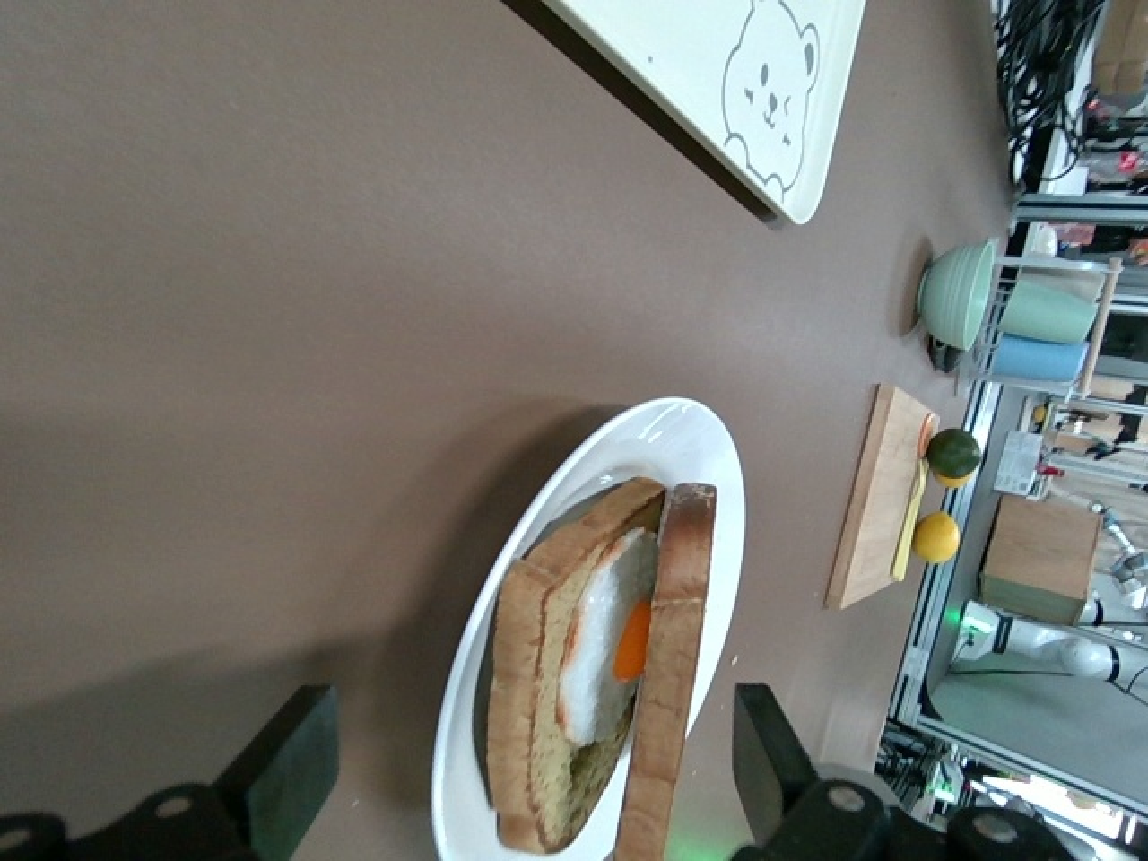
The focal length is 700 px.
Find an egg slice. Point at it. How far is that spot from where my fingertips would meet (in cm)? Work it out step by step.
Where the fingertips would meet: pixel (536, 701), depth ≈ 16.4 cm
Egg slice: pixel (596, 698), depth ≈ 27.3 cm
Ahead = object depth − fingertip depth = 27.3 − 16.4 = 10.9 cm
Right of the fingertips ≈ 1.7 cm
Down from the fingertips ≈ 4.0 cm
Distance = √(ahead² + right² + down²) = √(10.9² + 1.7² + 4.0²) = 11.7 cm
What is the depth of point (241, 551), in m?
0.181
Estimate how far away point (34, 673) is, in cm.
14.8
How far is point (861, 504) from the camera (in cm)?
71.6
